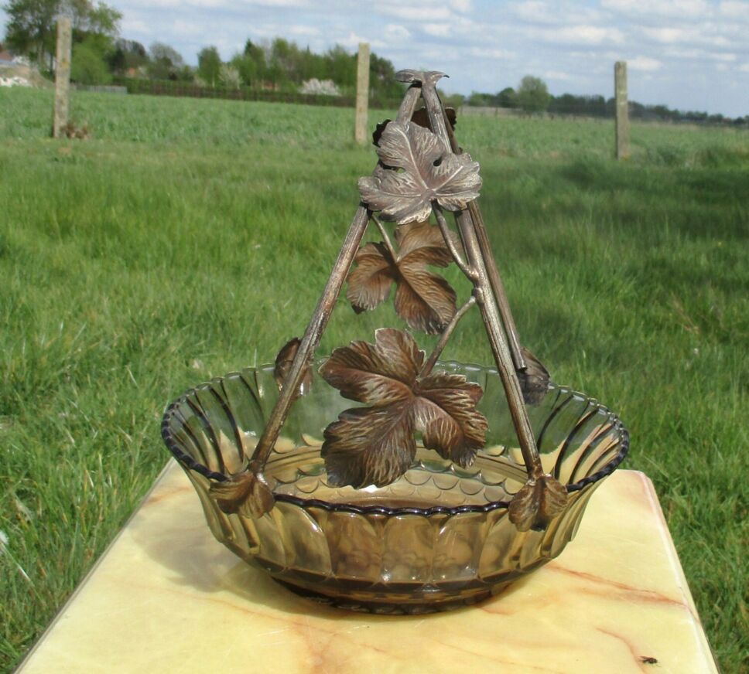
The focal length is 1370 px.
> Let me know the depth of the amber glass bowl.
1: 12.6 cm
2: 36.9 cm
3: 21.6 cm
4: 63.2 cm
4: 63.2 cm
> Let me know the depth of the glass bowl rim at (385, 508).
1: 144.9 cm
2: 41.6 cm
3: 95.6 cm
4: 63.1 cm
4: 63.1 cm
> Let me know the depth of the leaf ornament at (395, 411).
1: 64.9 cm
2: 30.2 cm
3: 44.3 cm
4: 95.2 cm
1: 64.9 cm
> Let me know the depth of point (115, 570).
1: 72.9 cm
2: 140.8 cm
1: 72.9 cm
> Let me know the depth of the metal stem at (490, 304).
1: 102.7 cm
2: 65.8 cm
3: 42.2 cm
2: 65.8 cm
> Let me know the depth of point (466, 396).
1: 133.9 cm
2: 64.4 cm
3: 31.0 cm
4: 14.9 cm
2: 64.4 cm
